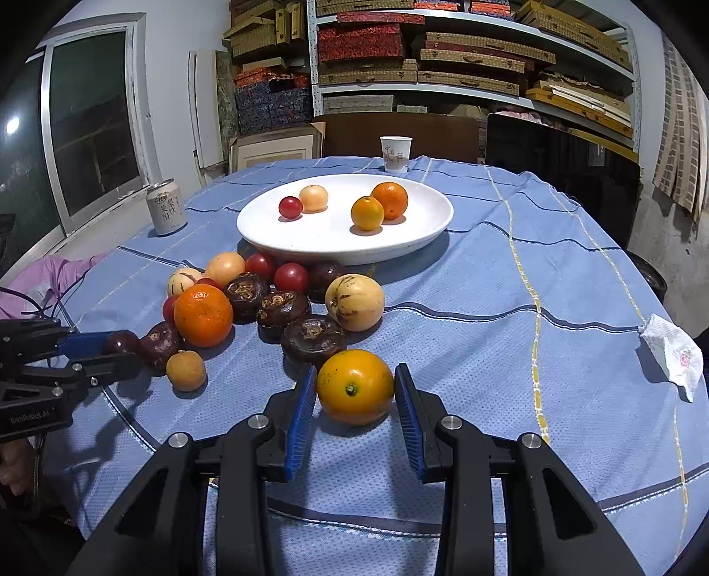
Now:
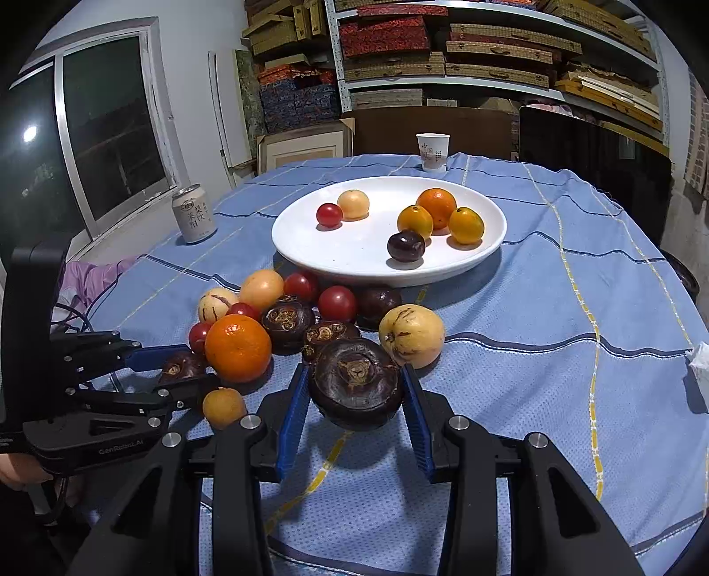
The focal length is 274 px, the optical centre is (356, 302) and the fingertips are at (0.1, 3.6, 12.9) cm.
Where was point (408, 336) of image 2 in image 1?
[348, 298]
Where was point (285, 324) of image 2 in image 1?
[243, 295]
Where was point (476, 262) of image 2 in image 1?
[419, 242]
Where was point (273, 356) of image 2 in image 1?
[233, 325]
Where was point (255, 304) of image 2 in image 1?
[218, 279]
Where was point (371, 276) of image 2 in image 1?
[320, 253]
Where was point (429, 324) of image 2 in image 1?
[367, 287]
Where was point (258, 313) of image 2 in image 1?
[220, 286]
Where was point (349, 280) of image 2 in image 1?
[302, 257]
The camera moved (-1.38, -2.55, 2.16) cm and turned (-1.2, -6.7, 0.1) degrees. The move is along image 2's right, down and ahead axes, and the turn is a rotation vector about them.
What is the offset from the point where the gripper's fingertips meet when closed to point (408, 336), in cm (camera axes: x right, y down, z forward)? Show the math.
Match in image 1: (348, 298)
Lens distortion: small
Corrected for the turn = (348, 298) rotated by (1.2, 6.7, -0.1) degrees = (380, 292)
Parallax in y = 292 − 336 = -44 px
Pixels from centre = 292 − 302 = -10 px
Depth = (focal length × move down − pixels from centre × move ahead) ÷ parallax = (274 × (-2.55) − (-10) × 2.16) ÷ (-44) = (-698.7 − (-21.6)) ÷ (-44) = -677.1 ÷ (-44) = 15.4 cm
Right of the camera = (x − centre x) × depth ÷ focal length = (408 − 356) × 15.4 ÷ 274 = 2.9 cm
Down from the camera = (y − centre y) × depth ÷ focal length = (336 − 302) × 15.4 ÷ 274 = 1.9 cm
Offset = (right, down, depth) − fingertips = (2.9, 1.9, 15.4) − (0.1, 3.6, 12.9) = (2.8, -1.7, 2.5) cm
Between the fingers? no
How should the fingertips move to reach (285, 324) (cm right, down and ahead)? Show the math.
Match in image 1: (243, 295)
Lens distortion: small
Corrected for the turn = (243, 295) rotated by (1.2, 6.7, -0.1) degrees = (279, 290)
Parallax in y = 290 − 324 = -34 px
Pixels from centre = 290 − 302 = -12 px
Depth = (focal length × move down − pixels from centre × move ahead) ÷ parallax = (274 × (-2.55) − (-12) × 2.16) ÷ (-34) = (-698.7 − (-25.92)) ÷ (-34) = -672.78 ÷ (-34) = 19.8 cm
Right of the camera ≈ -5.3 cm
Down from the camera ≈ 1.7 cm
Offset = (right, down, depth) − fingertips = (-5.3, 1.7, 19.8) − (0.1, 3.6, 12.9) = (-5.4, -1.9, 6.9) cm
Between the fingers? no
